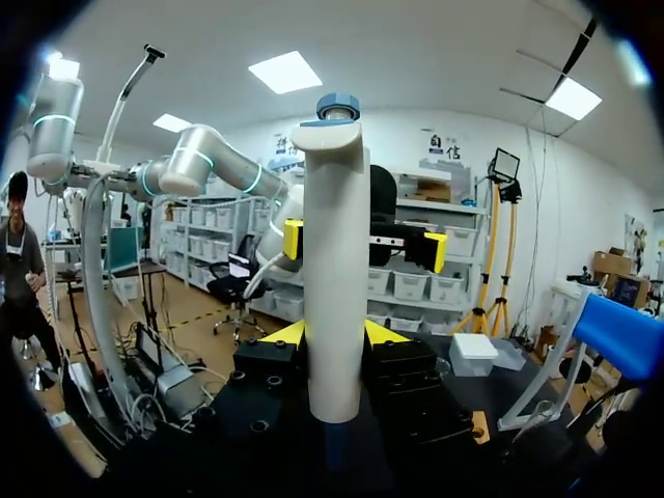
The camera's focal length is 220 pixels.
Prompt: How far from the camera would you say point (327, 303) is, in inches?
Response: Looks like 3.1 in.

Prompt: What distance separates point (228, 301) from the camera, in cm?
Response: Around 157.7 cm.

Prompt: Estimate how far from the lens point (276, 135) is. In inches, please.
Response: Point (276, 135) sits about 110.5 in away.

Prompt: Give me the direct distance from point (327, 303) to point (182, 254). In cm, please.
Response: approx 401.7 cm

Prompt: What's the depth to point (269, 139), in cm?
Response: It's 284.6 cm away.

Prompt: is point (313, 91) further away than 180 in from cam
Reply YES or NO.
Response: NO

